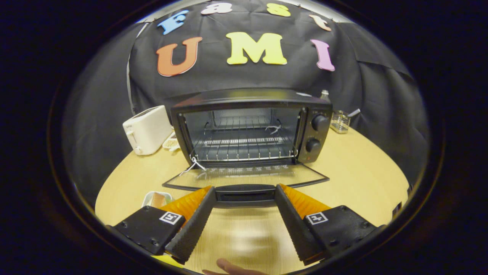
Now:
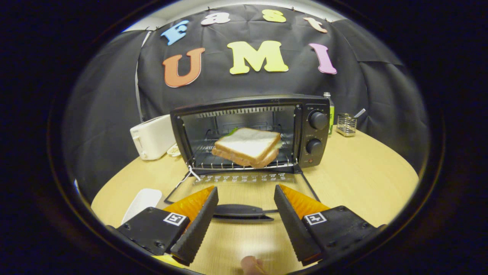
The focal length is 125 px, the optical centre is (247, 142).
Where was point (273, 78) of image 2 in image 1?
[271, 71]
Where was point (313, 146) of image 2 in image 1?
[313, 147]
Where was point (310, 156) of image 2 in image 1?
[308, 155]
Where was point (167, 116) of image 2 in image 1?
[161, 107]
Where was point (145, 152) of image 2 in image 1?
[140, 147]
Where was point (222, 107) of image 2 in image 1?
[227, 107]
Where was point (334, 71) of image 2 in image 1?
[332, 69]
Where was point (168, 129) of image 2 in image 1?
[163, 122]
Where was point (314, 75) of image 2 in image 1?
[312, 70]
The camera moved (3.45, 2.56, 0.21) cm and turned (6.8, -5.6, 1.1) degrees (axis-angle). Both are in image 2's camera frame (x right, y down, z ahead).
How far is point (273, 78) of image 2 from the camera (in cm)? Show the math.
Match in image 1: (271, 71)
Lens distortion: too large to triangulate
Depth by eye ≈ 60.4 cm
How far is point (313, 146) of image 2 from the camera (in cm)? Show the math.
Match in image 1: (313, 147)
Lens distortion: too large to triangulate
Depth by eye ≈ 22.7 cm
